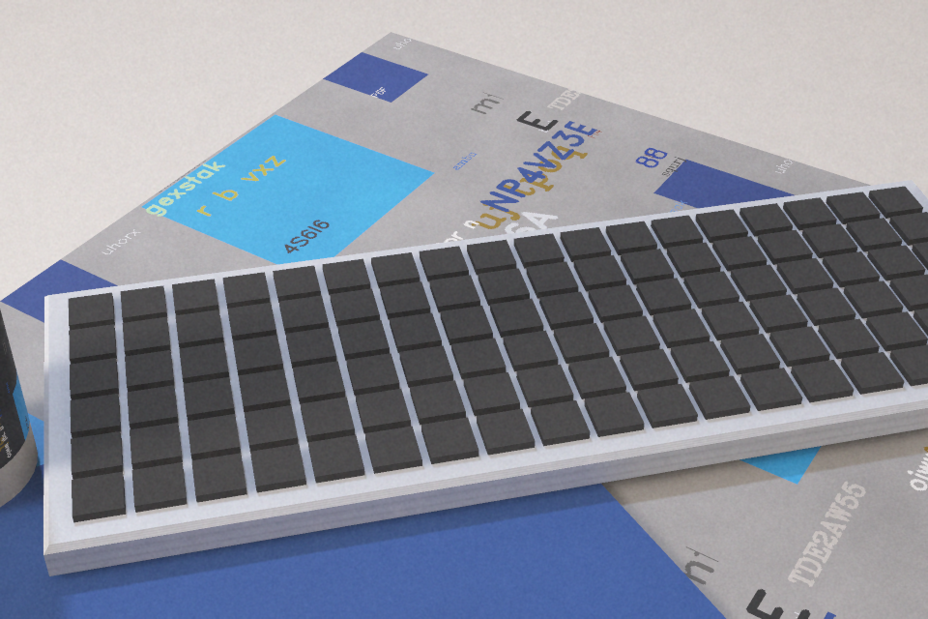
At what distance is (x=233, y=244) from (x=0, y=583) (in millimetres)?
187

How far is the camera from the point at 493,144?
2.069ft

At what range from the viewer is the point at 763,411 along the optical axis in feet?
1.55

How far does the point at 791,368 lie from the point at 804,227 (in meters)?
0.09

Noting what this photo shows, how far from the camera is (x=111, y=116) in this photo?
205.3cm

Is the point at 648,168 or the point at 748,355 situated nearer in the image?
the point at 748,355

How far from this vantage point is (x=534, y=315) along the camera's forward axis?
0.51 metres

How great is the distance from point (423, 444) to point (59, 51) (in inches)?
75.39

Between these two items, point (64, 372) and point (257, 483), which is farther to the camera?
point (64, 372)

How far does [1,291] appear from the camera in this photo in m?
1.73

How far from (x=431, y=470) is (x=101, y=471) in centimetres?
10.7

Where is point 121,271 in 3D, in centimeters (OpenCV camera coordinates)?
(-13.8, -1.5, 55.5)

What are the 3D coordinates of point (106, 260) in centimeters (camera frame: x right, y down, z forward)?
(-14.5, -2.0, 56.1)

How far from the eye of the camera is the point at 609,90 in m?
2.12

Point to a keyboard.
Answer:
(477, 370)

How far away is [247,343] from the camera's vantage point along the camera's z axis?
49.2 centimetres

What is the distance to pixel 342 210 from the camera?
1.934 feet
